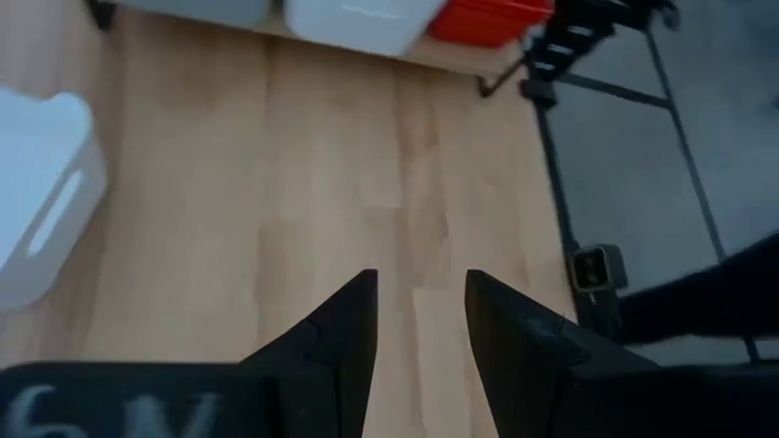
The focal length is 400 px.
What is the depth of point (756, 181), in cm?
223.3
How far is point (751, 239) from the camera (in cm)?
204.2
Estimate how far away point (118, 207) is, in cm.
30.5
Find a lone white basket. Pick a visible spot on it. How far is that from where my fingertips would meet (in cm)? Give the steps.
Where the fingertips would meet: at (428, 291), depth ≈ 11.0 cm
Lone white basket: at (35, 208), depth ≈ 22.0 cm
Forward = object depth − fingertip depth = 22.0 − 11.0 = 11.0 cm
Right of the fingertips ≈ -21.1 cm
Down from the fingertips ≈ -2.7 cm
Straight-line distance = √(forward² + right² + down²) = √(11.0² + (-21.1)² + (-2.7)²) = 23.9 cm
